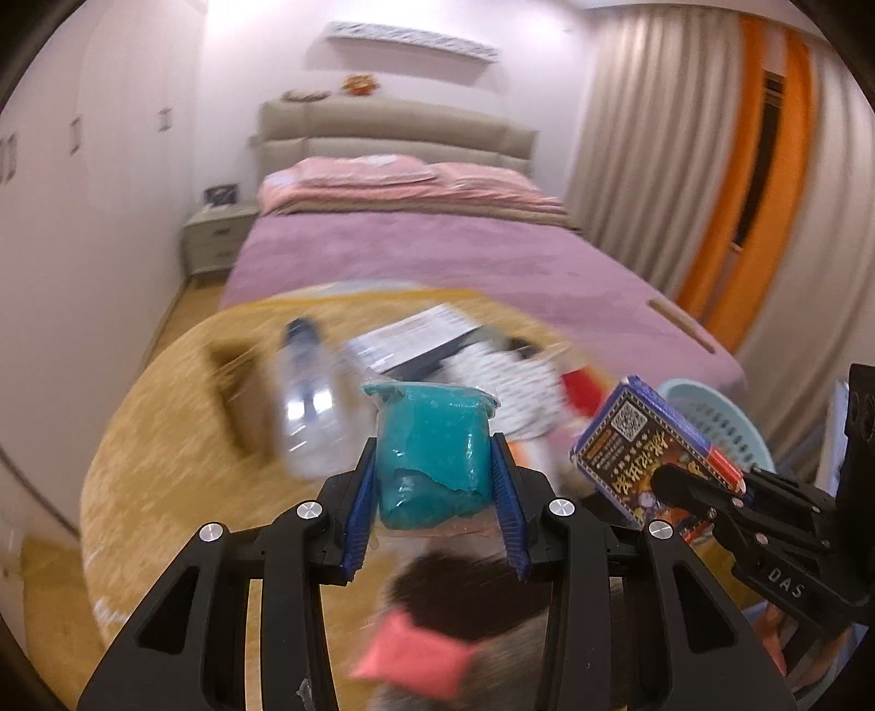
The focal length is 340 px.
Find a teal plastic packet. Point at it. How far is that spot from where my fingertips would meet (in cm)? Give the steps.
Where the fingertips would meet: at (437, 450), depth: about 13.1 cm
Teal plastic packet: at (432, 435), depth: about 10.7 cm
Forward = object depth - fingertip depth = 10.7 - 13.1 = -2.4 cm
Right of the fingertips: about -0.2 cm
Down from the fingertips: about -1.1 cm
Distance = sqrt(forward^2 + right^2 + down^2) = sqrt((-2.4)^2 + (-0.2)^2 + (-1.1)^2) = 2.6 cm
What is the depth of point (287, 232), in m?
1.137
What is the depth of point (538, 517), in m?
0.077
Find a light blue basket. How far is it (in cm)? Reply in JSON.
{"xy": [715, 415], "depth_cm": 43.4}
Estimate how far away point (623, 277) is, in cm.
132.3
